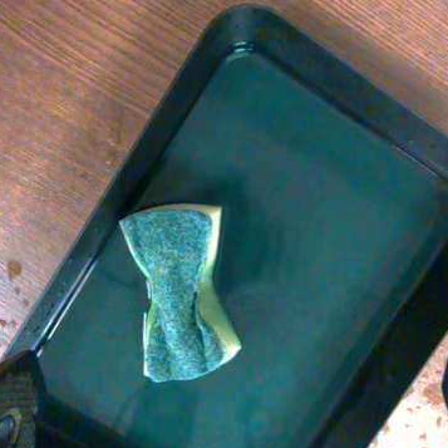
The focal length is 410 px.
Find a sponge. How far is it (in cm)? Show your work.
Position in the image: (181, 293)
Edges: (168, 204), (194, 378)
Apparent size = √((194 − 168)² + (378 − 204)²) = 176 px
Real size ≈ 9.5 cm
Distance from the camera = focal length × real size / apparent size = 410 × 9.5 / 176 = 22.1 cm
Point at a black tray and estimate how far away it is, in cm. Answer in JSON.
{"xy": [384, 251], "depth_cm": 24.9}
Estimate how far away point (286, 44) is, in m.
0.217
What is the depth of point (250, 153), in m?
0.239
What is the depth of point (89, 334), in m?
0.243
